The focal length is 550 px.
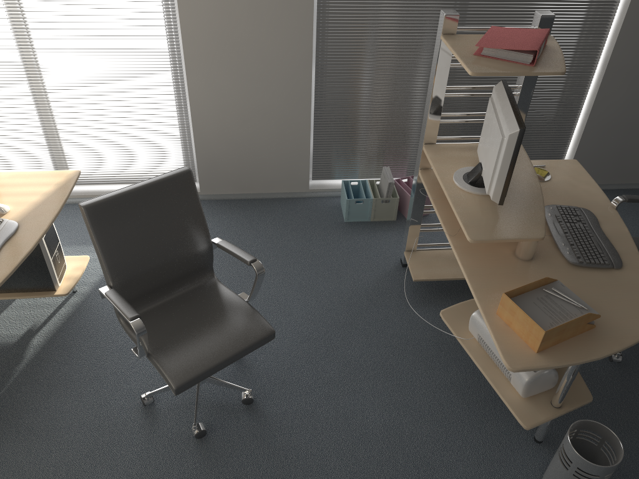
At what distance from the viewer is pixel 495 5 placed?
3.49 metres

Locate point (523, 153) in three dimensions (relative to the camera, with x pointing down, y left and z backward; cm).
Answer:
(-46, -108, -295)

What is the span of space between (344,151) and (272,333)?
200 centimetres

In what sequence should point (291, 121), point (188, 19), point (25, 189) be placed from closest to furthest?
point (25, 189)
point (188, 19)
point (291, 121)

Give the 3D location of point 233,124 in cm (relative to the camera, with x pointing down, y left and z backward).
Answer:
(-78, 58, -374)

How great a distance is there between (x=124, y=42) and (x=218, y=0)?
65cm

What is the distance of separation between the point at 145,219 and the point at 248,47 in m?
1.59

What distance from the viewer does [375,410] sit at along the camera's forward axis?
8.85 ft

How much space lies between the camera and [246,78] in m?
3.55

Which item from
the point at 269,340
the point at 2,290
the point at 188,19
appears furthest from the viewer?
the point at 188,19

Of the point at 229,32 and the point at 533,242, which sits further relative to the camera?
the point at 229,32

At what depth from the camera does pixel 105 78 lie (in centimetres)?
353

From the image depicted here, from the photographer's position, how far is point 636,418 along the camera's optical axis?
271cm

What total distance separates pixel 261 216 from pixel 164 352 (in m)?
1.81

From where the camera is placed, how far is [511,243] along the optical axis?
258 cm

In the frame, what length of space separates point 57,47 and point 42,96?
362 mm

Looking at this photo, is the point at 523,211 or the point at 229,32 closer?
the point at 523,211

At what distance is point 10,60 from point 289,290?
7.31 ft

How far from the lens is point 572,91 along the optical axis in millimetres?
3912

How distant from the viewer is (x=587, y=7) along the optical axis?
140 inches

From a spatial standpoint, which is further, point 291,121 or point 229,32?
point 291,121

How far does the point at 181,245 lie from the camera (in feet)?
8.05

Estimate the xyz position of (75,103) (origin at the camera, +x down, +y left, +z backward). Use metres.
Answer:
(-0.89, 1.59, -3.61)
